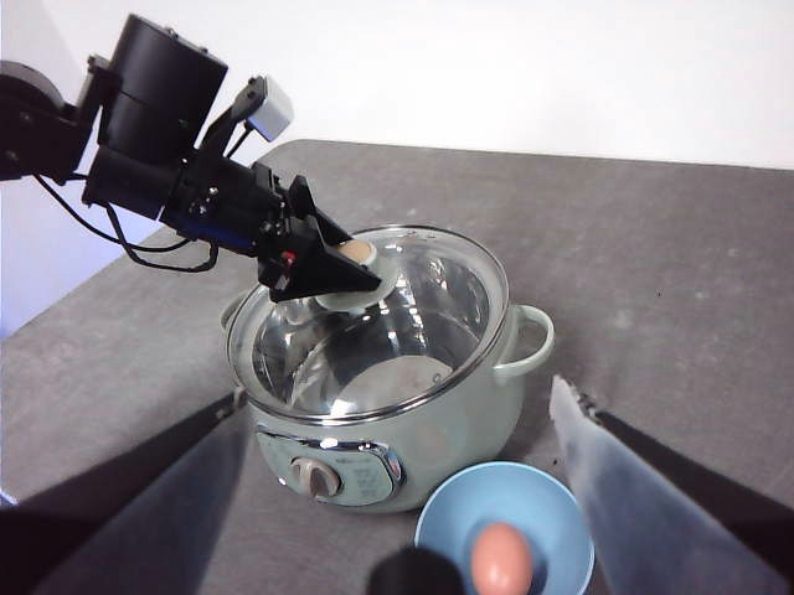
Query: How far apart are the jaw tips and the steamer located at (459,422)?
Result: 28.1cm.
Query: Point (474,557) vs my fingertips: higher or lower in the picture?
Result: Lower.
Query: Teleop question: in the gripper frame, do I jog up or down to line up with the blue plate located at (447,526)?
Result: Down.
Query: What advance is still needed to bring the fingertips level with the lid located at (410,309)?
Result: 38.0cm.
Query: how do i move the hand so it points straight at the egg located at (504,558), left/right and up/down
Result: Right by 6.7cm; down by 23.4cm.
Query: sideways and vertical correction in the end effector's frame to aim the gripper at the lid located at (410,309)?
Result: Right by 0.4cm; down by 13.4cm.
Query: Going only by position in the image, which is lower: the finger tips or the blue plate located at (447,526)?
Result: The blue plate located at (447,526).
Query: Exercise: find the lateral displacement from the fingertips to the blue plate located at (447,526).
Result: Right by 3.1cm.
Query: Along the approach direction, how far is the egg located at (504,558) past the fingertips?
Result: 17.7cm.
